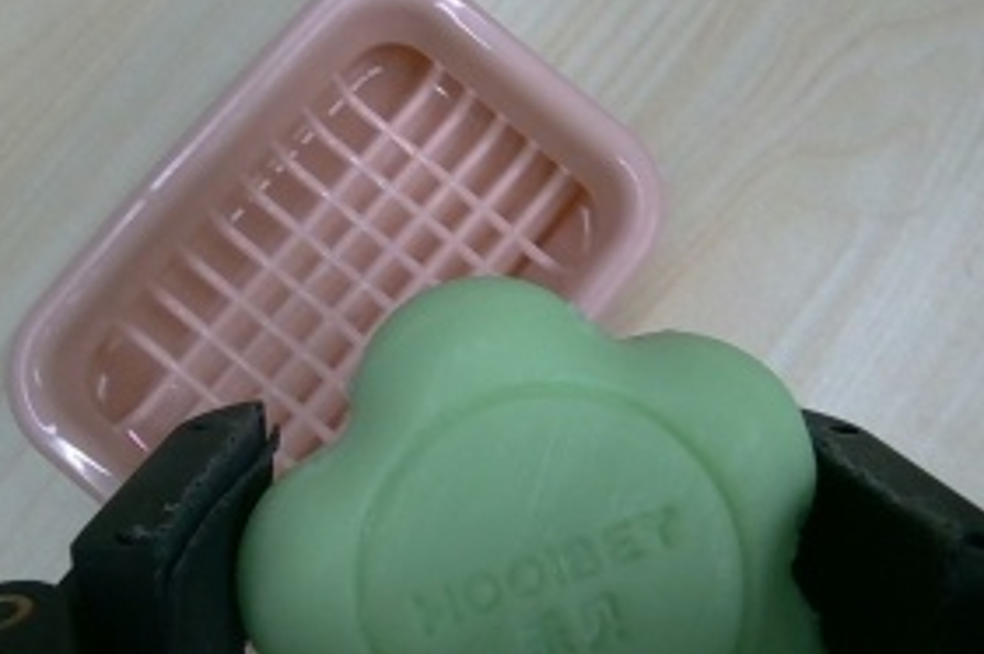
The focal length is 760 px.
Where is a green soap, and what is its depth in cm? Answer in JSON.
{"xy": [520, 592], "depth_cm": 7.5}
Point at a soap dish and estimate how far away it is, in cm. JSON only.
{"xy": [400, 166], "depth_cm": 17.2}
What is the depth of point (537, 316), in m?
0.08
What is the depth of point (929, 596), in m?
0.07
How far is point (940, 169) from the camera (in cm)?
18.8
